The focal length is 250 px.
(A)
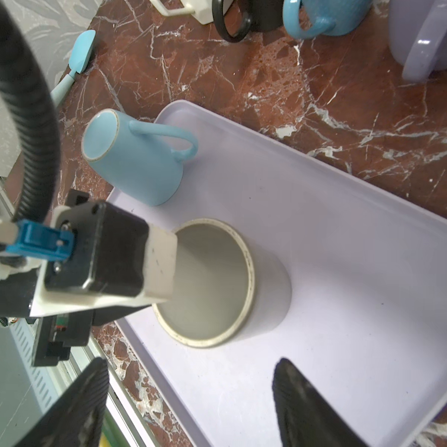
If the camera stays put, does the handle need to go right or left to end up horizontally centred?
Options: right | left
left

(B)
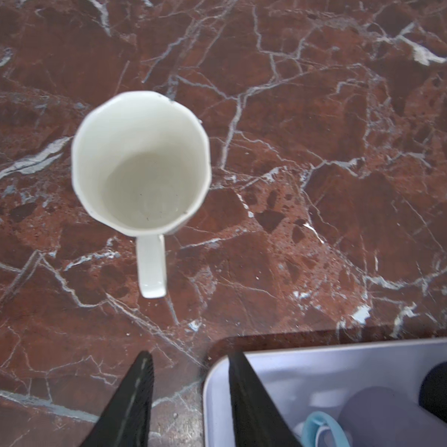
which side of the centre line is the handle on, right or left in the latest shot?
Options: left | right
left

